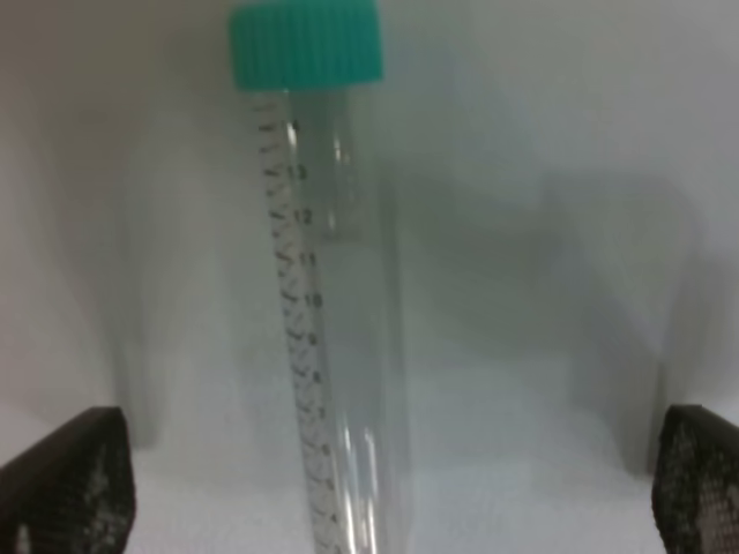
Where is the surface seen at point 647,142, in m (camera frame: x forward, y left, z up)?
(0.122, -0.047, 0.023)

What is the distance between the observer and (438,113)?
0.122 m

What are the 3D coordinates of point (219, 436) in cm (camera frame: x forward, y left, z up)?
(14.0, 3.0, -3.2)

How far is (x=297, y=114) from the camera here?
0.405ft

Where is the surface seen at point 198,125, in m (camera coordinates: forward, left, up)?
(0.125, 0.031, 0.027)

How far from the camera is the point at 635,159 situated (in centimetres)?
12.3

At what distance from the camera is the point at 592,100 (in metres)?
0.121

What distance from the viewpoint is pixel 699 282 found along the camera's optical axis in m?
0.128

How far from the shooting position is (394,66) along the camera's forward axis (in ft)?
0.396

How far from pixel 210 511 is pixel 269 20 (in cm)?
9.6

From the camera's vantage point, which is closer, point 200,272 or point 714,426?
point 714,426

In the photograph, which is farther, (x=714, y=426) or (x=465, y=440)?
(x=465, y=440)

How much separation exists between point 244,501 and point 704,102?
0.373 feet

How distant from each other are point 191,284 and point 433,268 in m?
0.045

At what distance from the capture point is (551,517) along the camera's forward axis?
0.141m

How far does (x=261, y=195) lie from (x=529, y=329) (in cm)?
5.5

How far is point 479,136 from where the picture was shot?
0.123m

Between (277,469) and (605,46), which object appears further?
(277,469)

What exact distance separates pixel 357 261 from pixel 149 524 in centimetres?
7.1

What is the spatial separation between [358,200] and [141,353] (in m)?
0.052

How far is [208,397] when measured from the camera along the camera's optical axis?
13.8cm
